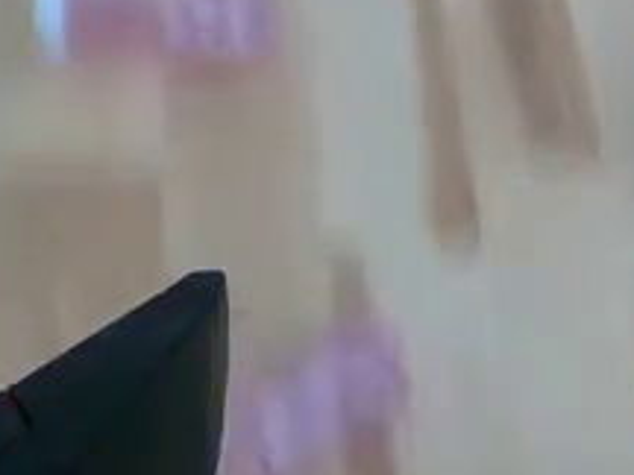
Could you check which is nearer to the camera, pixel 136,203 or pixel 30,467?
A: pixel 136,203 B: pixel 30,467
B

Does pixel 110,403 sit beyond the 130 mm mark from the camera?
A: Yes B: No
B

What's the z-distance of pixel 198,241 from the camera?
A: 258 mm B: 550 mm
A

